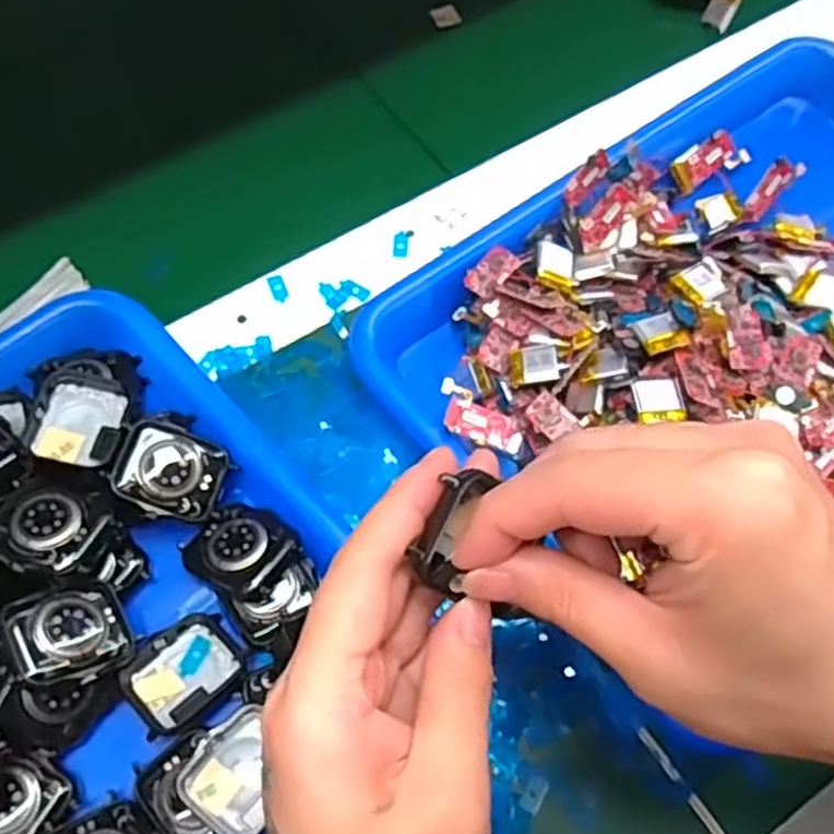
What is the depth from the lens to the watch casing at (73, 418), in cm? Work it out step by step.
Opposite edges: (92, 368), (71, 466)
Real size parallel to the image plane ≈ 4.2 cm
Size in the image = sqrt((92 - 71)^2 + (466 - 368)^2) = 100 px
Focal length ≈ 780 px
Distance = focal length * real size / size in the image = 780 * 4.2 / 100 = 32.8 cm
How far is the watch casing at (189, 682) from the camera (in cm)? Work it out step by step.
Opposite edges: (133, 706), (228, 638)
Real size parallel to the image plane ≈ 4.7 cm
Size in the image = sqrt((228 - 133)^2 + (706 - 638)^2) = 117 px
Distance = focal length * real size / size in the image = 780 * 4.7 / 117 = 31.3 cm
